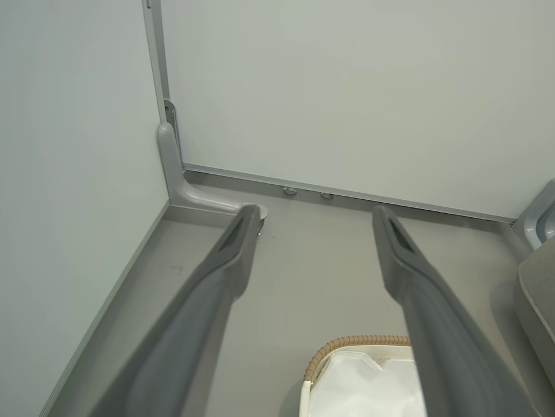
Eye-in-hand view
camera proximity pixel (270, 200) vs pixel (53, 366): Pixel (53, 366)
range to the wall panel at (343, 104): 0.572 m
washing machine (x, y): Washing machine not visible
